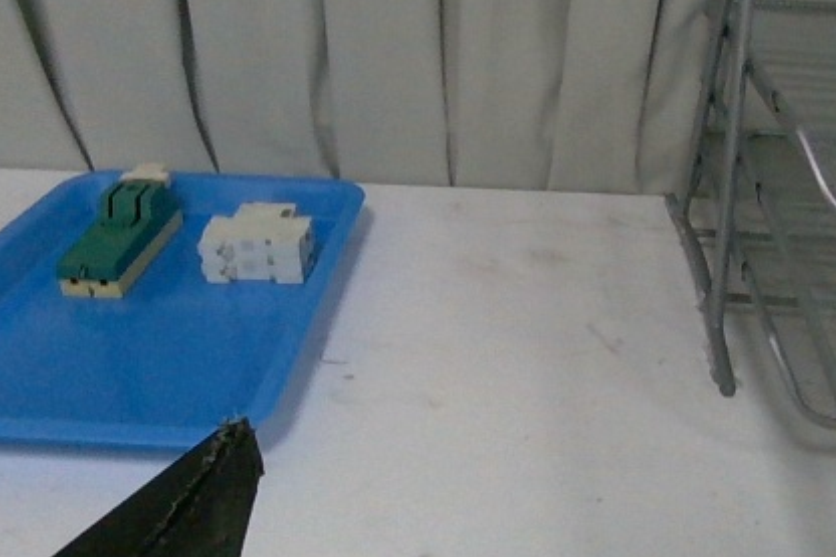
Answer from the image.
(1) Tell me if the green component at [119, 238] would slide into a 30 mm opening without touching the sides. Return a boolean.
Solution: False
(2) Planning a pinch grasp on the white component at [260, 250]: how wide is it, in millimeters?
Solution: Roughly 81 mm.
(3) What's the physical length of the green component at [119, 238], in millimeters?
Solution: Roughly 113 mm.
(4) Kindly provide the distance between the white component at [260, 250] and the green component at [119, 238]. (in millimeters)
Solution: Roughly 111 mm.
(5) Give me the depth of the green component at [119, 238]. (in millimeters)
Solution: Roughly 595 mm.
(6) Camera distance of the blue tray, in millimeters?
Solution: Roughly 532 mm.
